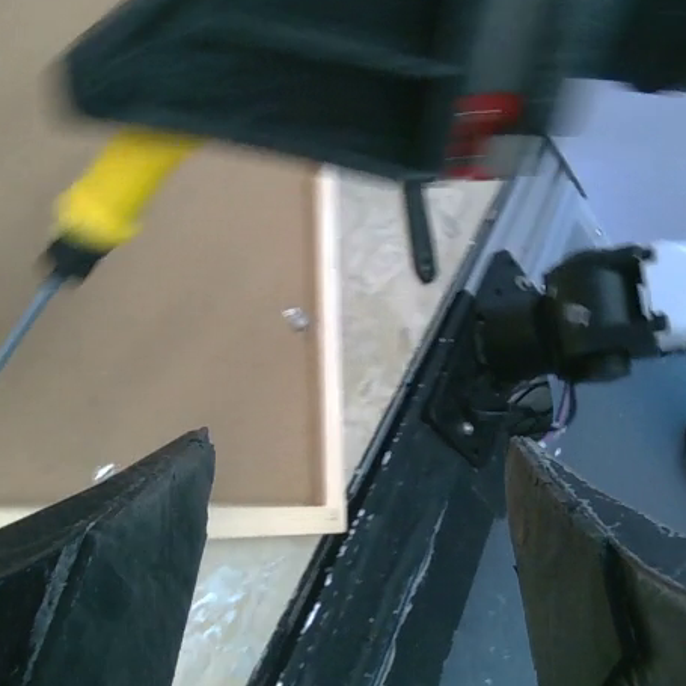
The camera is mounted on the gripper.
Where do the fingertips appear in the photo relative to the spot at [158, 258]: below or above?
below

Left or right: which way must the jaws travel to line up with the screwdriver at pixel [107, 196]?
left

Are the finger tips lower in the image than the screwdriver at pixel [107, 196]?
yes

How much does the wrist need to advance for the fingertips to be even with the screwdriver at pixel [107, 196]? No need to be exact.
0.05 m

